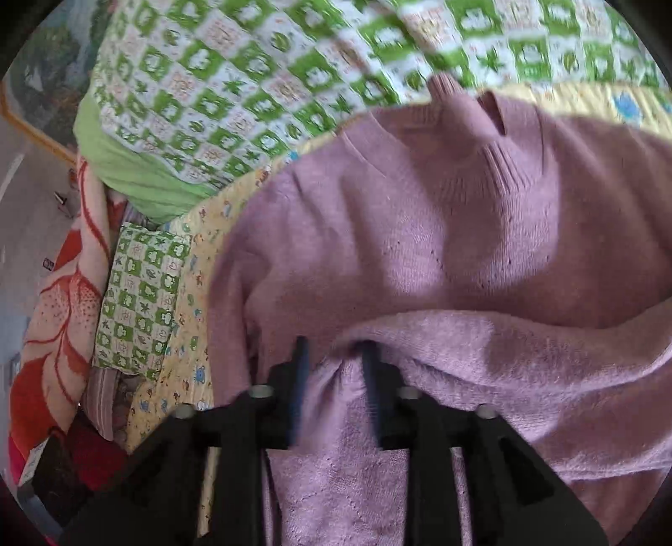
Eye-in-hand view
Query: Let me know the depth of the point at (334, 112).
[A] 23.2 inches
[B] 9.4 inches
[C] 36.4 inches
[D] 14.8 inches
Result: B
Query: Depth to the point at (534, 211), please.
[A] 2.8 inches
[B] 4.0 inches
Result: B
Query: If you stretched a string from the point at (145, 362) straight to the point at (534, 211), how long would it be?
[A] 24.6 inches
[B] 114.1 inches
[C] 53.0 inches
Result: A
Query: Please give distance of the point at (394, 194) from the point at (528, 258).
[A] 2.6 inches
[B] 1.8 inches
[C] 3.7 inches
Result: C
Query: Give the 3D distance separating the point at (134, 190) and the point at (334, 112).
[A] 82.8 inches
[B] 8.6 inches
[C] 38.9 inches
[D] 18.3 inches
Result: D
